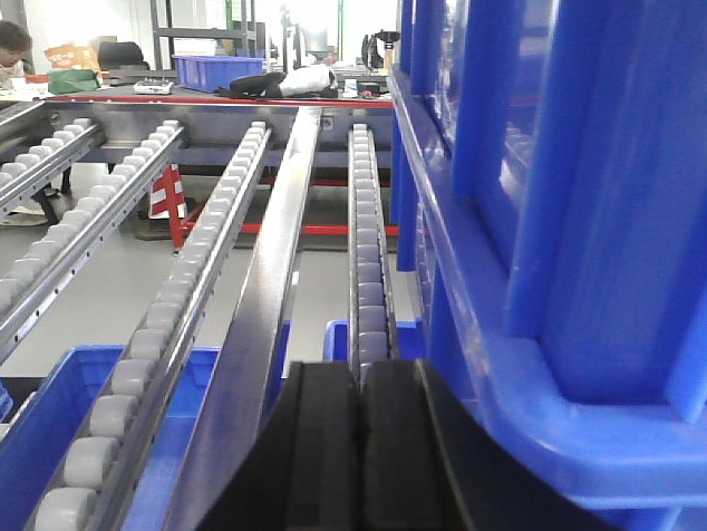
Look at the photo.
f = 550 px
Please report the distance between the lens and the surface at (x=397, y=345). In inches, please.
Roughly 17.2 inches.
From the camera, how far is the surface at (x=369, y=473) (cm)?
Roughly 8.2 centimeters.
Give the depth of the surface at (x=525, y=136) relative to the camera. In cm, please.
Roughly 19.6 centimeters.
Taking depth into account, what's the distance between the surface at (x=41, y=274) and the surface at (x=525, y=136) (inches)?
Roughly 19.6 inches.
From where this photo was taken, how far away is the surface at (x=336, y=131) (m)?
Roughly 0.952 meters.
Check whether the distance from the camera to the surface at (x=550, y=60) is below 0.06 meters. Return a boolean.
False
